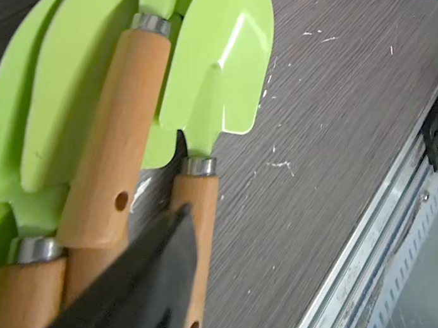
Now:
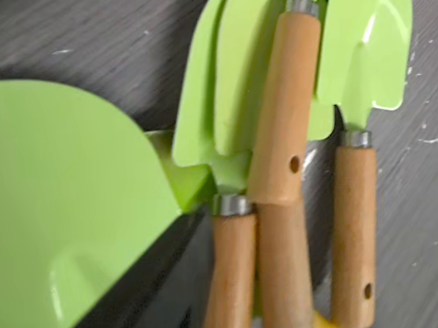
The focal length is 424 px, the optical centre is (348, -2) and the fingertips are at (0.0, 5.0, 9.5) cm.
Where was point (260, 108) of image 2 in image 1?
[86, 136]
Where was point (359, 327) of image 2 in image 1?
out of view
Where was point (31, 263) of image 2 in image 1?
out of view
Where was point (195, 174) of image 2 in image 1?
out of view
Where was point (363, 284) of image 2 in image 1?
[189, 322]
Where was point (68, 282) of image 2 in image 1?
out of view
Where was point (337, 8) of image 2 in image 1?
[192, 27]
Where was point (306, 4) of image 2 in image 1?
[156, 22]
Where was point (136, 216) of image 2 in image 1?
out of view
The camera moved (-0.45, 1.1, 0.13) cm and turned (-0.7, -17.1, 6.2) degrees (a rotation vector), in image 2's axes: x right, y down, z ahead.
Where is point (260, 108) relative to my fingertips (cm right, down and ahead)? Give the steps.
In image 1: (86, 136)
Lens distortion: small
With the camera's turn undone = (86, 136) rotated by (0.7, 17.1, -6.2) degrees = (251, 132)
Shift in y = 132 - 108 = 24 px
Pixels from centre = 132 - (-2) = 134 px
Depth = (focal length * move down - pixels from centre * move ahead) / shift = (424 * 1.1 - 134 * 0.13) / 24 = (466.4 - 17.42) / 24 = 448.98 / 24 = 18.7 cm
Right of the camera ~ -3.9 cm
Down from the camera ~ 4.5 cm
Offset = (right, down, depth) - fingertips = (-3.9, 4.5, 18.7) - (0.0, 5.0, 9.5) = (-3.9, -0.5, 9.2) cm
If I closed now, would that point be between the fingertips? no
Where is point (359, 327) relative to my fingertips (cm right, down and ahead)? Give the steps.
In image 1: out of view, so can't triangulate
Depth by eye ~ 20.6 cm
Right of the camera ~ 0.5 cm
Down from the camera ~ 15.0 cm
Offset = (right, down, depth) - fingertips = (0.5, 15.0, 20.6) - (0.0, 5.0, 9.5) = (0.5, 10.0, 11.1) cm
If I closed now, would that point be between the fingertips? no
